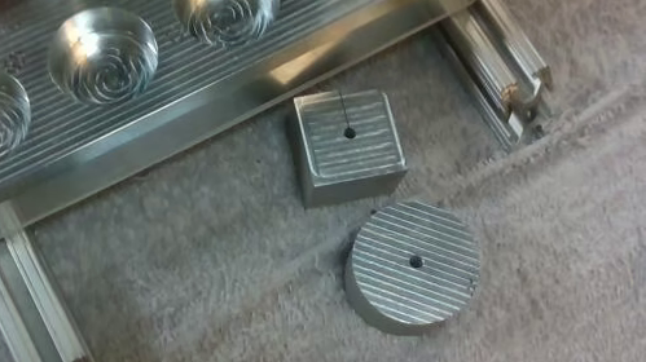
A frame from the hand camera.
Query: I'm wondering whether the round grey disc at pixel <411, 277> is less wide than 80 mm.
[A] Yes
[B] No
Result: A
